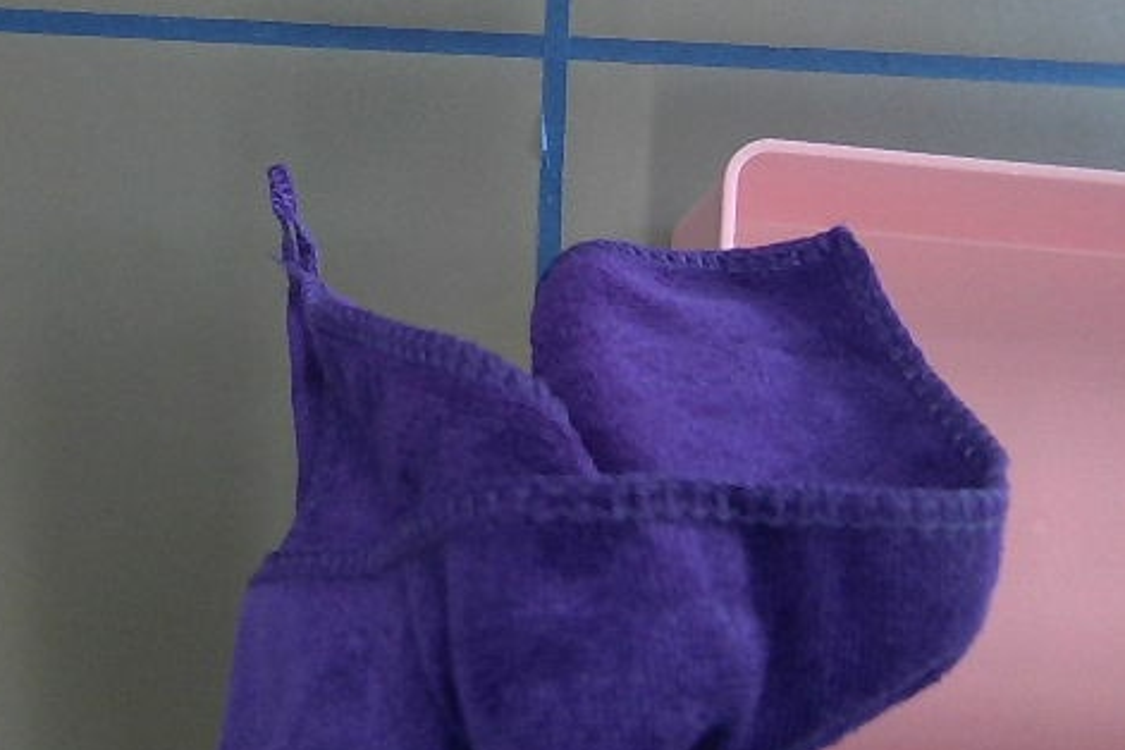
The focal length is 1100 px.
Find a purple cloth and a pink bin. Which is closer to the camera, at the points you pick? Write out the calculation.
Purple cloth: pixel (617, 564), depth ≈ 15.9 cm
Pink bin: pixel (1095, 469), depth ≈ 44.3 cm
Comparison: 15.9 < 44.3
Closer to the camera: purple cloth
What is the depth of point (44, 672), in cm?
42.0
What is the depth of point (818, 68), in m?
0.463
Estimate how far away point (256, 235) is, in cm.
44.6
